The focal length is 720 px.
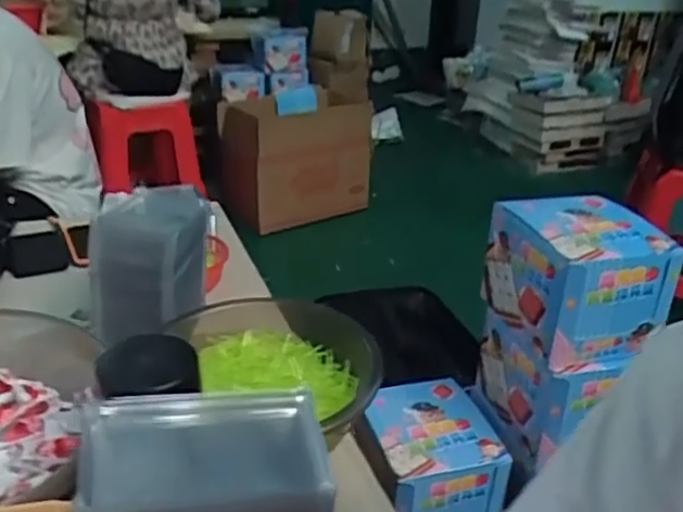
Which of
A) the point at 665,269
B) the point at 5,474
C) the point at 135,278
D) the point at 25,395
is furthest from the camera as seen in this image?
the point at 665,269

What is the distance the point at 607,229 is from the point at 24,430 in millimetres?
644

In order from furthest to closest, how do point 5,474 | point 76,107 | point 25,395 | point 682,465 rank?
point 76,107 → point 25,395 → point 5,474 → point 682,465

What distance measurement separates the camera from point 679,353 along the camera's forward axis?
278 millimetres

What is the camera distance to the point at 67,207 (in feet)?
5.985

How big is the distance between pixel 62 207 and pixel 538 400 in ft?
4.530

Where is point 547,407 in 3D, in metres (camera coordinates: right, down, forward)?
(0.233, 0.171, 0.806)

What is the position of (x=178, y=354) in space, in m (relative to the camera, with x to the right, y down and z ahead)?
(-0.112, 0.067, 0.495)

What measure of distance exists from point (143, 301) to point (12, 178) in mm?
1109

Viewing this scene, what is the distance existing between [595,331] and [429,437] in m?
0.235

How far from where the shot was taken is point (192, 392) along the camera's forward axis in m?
0.457

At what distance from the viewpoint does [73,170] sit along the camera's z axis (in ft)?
5.809

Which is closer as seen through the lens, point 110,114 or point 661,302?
point 661,302

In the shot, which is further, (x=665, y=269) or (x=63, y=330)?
(x=665, y=269)

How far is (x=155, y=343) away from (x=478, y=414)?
0.538m

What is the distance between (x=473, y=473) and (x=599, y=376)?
18.5 cm

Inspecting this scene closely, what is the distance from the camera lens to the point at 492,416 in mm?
937

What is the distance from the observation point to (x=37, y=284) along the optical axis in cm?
94.3

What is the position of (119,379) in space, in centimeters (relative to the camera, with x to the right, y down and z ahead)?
(-14.8, 8.2, 48.4)

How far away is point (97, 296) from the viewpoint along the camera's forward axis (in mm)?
715

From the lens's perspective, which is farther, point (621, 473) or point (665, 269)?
point (665, 269)

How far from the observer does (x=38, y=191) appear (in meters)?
1.736

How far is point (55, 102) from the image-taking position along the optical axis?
5.459 ft
